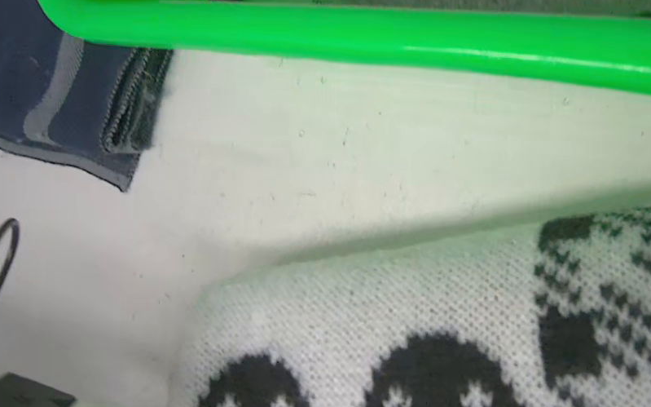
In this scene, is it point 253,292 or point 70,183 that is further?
point 70,183

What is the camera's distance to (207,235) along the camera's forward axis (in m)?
0.317

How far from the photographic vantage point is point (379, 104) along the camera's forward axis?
267 mm

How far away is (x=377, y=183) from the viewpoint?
260 mm

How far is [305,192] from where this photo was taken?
0.931 ft

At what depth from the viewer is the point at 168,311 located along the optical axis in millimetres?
324

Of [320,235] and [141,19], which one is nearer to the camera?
[141,19]

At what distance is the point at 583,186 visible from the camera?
0.205 metres

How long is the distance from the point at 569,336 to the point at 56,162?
353mm

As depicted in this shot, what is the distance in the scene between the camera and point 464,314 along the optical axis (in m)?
0.189

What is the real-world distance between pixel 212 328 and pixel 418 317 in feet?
0.326

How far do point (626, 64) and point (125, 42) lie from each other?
0.651 feet

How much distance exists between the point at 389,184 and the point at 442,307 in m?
0.076

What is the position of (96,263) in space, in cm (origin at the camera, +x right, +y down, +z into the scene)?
(-13.3, 3.4, 36.5)

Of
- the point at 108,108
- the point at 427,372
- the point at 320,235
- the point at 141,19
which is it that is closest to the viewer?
the point at 427,372

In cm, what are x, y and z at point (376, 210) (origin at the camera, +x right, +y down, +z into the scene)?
(2.6, 0.3, 25.8)

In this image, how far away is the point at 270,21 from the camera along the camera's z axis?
0.625 feet

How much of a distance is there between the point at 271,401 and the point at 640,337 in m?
0.141

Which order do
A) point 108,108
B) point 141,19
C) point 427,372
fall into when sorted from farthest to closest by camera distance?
1. point 108,108
2. point 141,19
3. point 427,372

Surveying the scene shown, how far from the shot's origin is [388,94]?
0.265 metres

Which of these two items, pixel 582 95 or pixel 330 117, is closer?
pixel 582 95

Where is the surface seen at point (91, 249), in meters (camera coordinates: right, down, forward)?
(-0.138, 0.027, 0.371)
